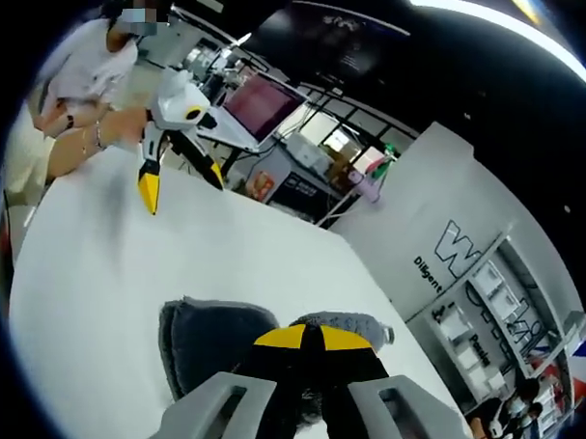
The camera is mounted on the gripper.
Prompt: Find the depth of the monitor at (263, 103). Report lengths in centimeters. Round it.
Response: 65 centimeters

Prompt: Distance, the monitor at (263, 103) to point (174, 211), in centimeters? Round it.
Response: 51 centimeters

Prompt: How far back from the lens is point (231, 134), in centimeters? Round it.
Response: 57 centimeters

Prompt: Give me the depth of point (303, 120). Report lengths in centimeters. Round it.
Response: 512 centimeters

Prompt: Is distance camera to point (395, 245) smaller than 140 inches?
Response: yes

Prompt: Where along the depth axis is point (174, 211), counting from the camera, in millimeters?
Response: 369 millimeters

